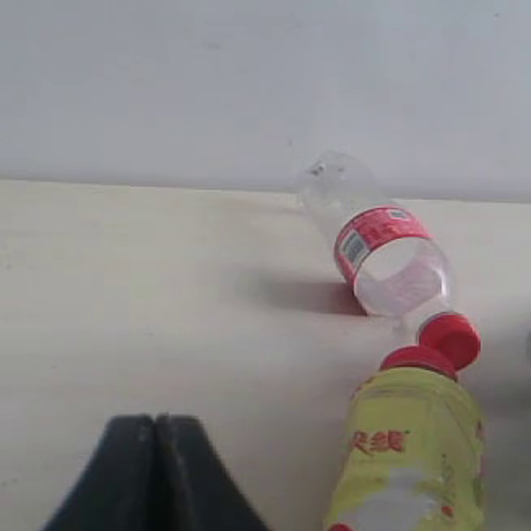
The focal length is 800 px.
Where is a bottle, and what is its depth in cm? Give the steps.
Pixel: (406, 509)
Edge pixels: (326, 518), (482, 516)
Apparent span = √((482 - 326)² + (518 - 516)²) = 156 px
True span ≈ 6.2 cm
Depth = focal length × true span / apparent span = 800 × 6.2 / 156 = 31.8 cm
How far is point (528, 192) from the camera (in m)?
0.763
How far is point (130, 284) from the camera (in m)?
0.548
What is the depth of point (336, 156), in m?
0.713
